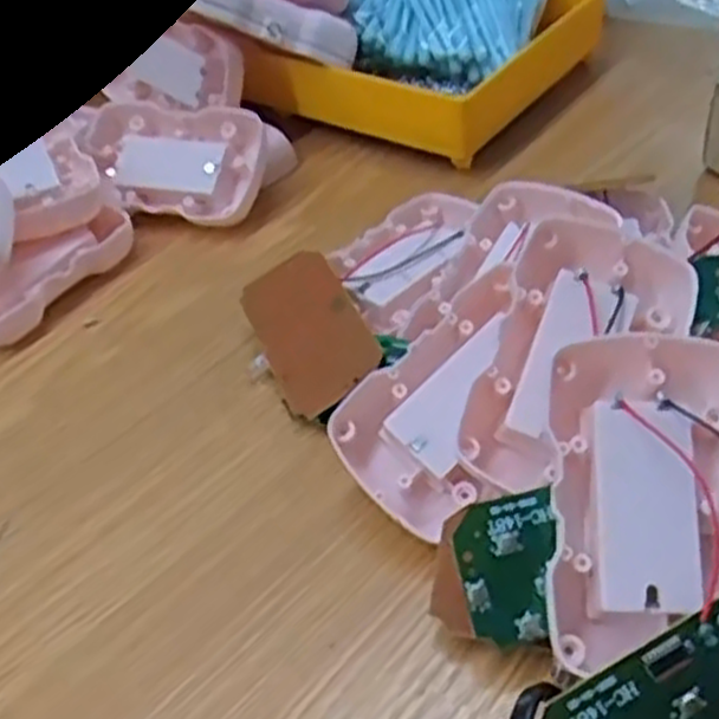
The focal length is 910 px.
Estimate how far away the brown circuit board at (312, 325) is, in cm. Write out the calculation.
Edges: (265, 272), (342, 398)
Physical size ≈ 5.5 cm
Apparent size = √((342 − 265)² + (398 − 272)²) = 148 px
Depth = focal length × physical size / apparent size = 910 × 5.5 / 148 = 33.8 cm
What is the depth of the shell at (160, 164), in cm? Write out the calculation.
Edges: (77, 143), (266, 153)
Physical size ≈ 8.7 cm
Apparent size = √((266 − 77)² + (153 − 143)²) = 189 px
Depth = focal length × physical size / apparent size = 910 × 8.7 / 189 = 41.9 cm
